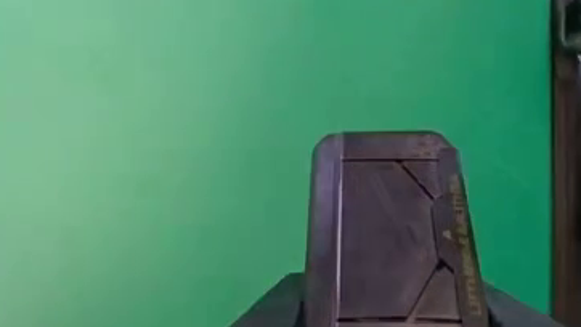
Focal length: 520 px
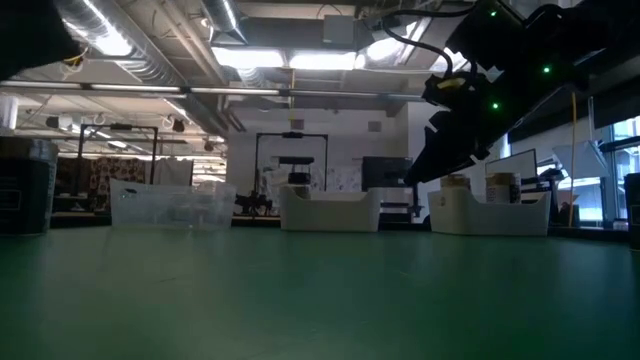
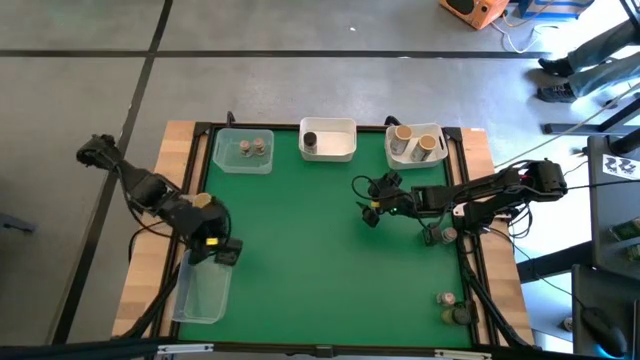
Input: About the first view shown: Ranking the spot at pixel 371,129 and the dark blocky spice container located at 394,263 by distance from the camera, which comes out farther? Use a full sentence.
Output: In terms of distance to the camera, between the spot at pixel 371,129 and the dark blocky spice container located at 394,263 the larger belongs to the spot at pixel 371,129.
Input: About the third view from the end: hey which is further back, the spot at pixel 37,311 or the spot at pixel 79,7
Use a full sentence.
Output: Of the spot at pixel 37,311 and the spot at pixel 79,7, the one farther from the camera is the spot at pixel 79,7.
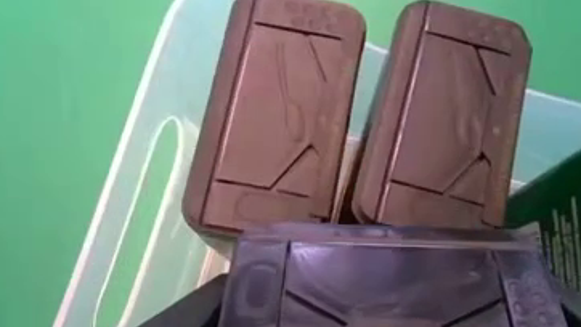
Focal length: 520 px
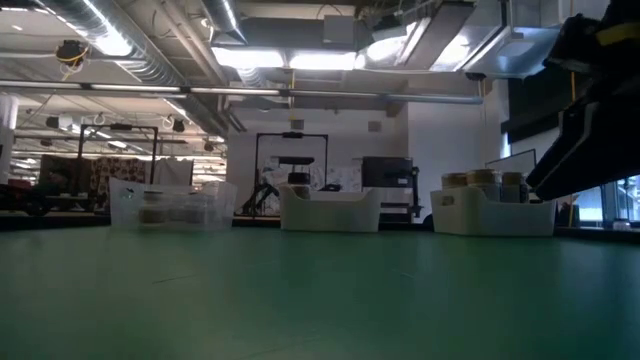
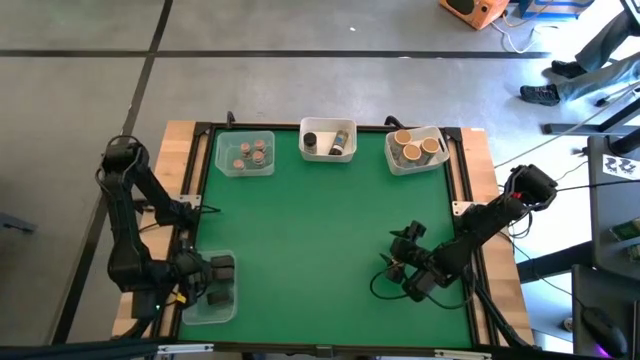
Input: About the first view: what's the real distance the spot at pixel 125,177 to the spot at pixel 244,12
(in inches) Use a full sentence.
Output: The 3D distance between the spot at pixel 125,177 and the spot at pixel 244,12 comes to 4.9 inches.
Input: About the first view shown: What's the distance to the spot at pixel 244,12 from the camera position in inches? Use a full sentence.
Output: The camera sees the spot at pixel 244,12 at a depth of 12.7 inches.
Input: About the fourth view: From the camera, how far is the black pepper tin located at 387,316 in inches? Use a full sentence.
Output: The depth at the black pepper tin located at 387,316 is 2.9 inches.
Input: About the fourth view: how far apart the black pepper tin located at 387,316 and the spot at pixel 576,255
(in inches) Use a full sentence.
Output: In the real scene, the black pepper tin located at 387,316 and the spot at pixel 576,255 are separated by 3.0 inches, point to point.
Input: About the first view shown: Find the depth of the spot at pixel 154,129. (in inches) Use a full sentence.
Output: The spot at pixel 154,129 appears at a camera distance of 11.1 inches.
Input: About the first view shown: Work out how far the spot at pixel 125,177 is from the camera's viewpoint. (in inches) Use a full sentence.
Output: Relative to the camera, the spot at pixel 125,177 sits at a depth of 10.6 inches.
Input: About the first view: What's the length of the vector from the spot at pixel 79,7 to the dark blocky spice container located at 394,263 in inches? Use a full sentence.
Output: The segment joining the spot at pixel 79,7 and the dark blocky spice container located at 394,263 has a length of 10.2 inches.
